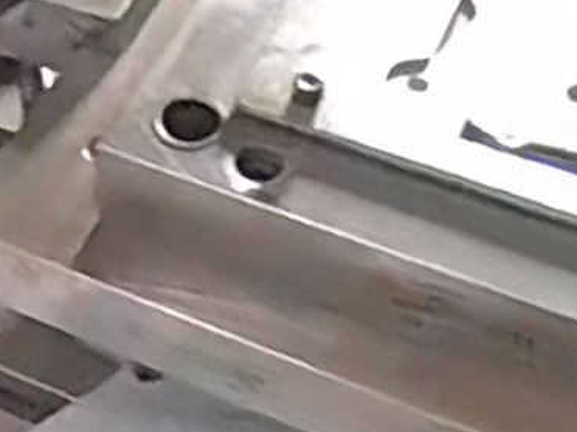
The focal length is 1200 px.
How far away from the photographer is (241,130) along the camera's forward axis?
499 millimetres

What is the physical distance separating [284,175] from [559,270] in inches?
4.35

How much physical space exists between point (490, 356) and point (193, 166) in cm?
14.8

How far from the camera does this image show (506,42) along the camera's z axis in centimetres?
54.4

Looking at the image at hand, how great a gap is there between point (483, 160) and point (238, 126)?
9.9cm

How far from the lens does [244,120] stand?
0.502 meters

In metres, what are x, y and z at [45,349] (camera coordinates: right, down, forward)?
(-0.138, 0.076, 0.671)

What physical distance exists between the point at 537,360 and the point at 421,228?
8.0 cm

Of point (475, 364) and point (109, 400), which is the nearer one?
point (475, 364)

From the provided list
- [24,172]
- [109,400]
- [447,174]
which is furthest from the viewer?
[109,400]

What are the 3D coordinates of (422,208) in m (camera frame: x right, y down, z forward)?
(0.052, -0.003, 0.486)

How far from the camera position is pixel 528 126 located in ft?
1.676

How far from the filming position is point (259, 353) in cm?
52.3

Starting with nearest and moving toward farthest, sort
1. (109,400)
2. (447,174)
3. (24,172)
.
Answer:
(447,174) < (24,172) < (109,400)

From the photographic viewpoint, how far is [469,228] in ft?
1.584

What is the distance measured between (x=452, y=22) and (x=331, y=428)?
188 mm

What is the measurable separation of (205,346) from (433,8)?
7.21 inches

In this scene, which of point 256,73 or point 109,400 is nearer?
point 256,73

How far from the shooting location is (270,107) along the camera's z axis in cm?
50.5

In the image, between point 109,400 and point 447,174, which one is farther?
point 109,400

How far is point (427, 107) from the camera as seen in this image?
0.511m

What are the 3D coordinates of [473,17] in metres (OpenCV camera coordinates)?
(0.082, -0.089, 0.555)

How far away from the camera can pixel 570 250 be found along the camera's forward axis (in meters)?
0.479
